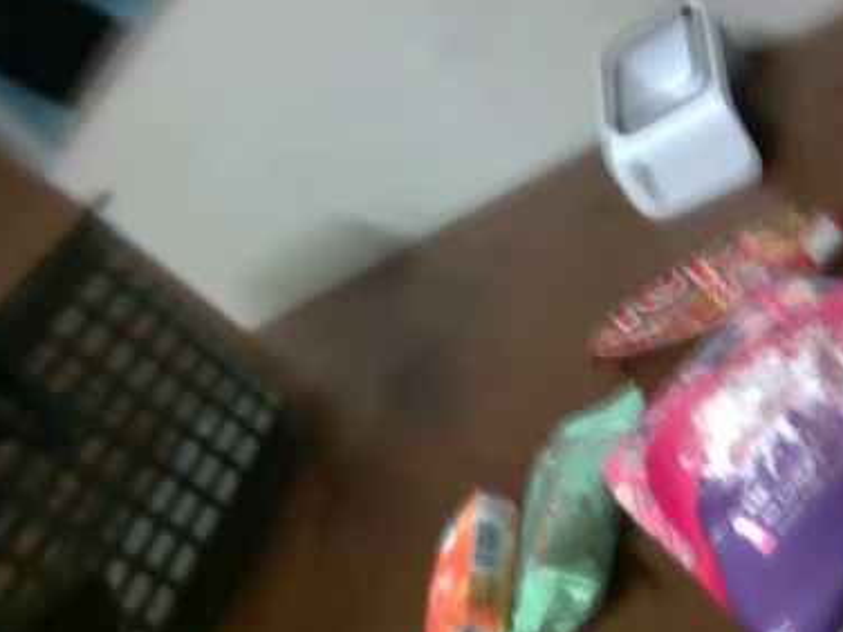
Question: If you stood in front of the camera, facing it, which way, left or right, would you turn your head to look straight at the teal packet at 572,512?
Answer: left

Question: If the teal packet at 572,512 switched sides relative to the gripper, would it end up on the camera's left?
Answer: yes

